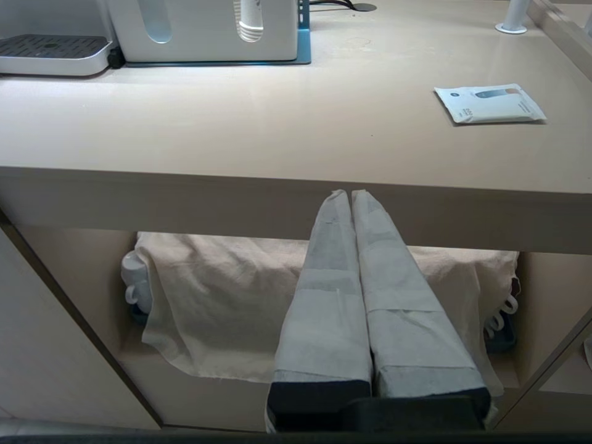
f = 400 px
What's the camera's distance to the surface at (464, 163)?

About 44.6 cm

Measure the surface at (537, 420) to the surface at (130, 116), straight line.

About 98.4 cm

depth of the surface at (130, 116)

About 54.2 cm

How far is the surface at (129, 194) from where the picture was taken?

About 47.6 cm

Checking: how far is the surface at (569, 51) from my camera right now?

About 65.2 cm

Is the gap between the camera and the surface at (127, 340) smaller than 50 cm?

No

